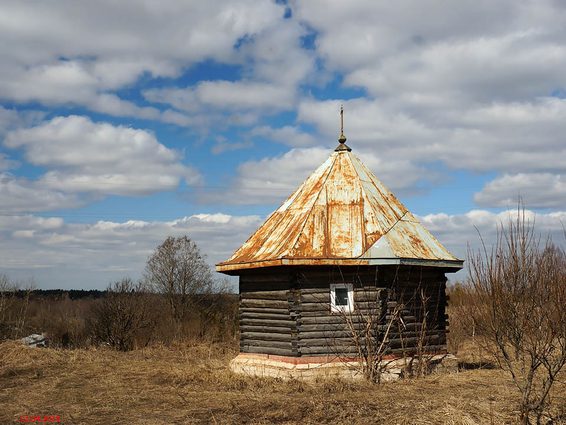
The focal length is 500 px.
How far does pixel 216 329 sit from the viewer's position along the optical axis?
3144 centimetres

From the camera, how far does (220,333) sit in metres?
31.3

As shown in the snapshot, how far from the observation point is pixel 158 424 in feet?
28.8

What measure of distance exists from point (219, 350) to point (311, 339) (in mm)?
9455

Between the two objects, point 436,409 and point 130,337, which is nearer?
point 436,409

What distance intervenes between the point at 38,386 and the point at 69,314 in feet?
164

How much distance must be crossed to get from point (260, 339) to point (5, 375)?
7293 millimetres

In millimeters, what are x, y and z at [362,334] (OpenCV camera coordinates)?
(1941, 2973, 12141)

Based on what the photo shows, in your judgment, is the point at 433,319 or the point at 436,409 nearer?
the point at 436,409

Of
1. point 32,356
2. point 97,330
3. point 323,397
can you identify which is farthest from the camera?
point 97,330

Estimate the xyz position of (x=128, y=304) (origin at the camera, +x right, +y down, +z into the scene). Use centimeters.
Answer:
(-716, 428, 2319)

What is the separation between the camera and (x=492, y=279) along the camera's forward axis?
7.41 meters

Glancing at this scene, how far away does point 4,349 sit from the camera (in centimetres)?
1738

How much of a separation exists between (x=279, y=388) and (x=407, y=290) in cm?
431

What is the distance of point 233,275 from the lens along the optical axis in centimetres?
1493

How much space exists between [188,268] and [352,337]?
105 feet

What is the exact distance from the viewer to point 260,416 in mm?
8961

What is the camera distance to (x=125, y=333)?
2303 centimetres

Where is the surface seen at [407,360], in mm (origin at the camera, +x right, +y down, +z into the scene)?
(3136, 3729, 12562)

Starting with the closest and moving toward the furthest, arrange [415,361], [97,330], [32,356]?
[415,361] → [32,356] → [97,330]

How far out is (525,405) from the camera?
741 centimetres

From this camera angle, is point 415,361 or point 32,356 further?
point 32,356

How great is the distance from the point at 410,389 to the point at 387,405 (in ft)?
5.86
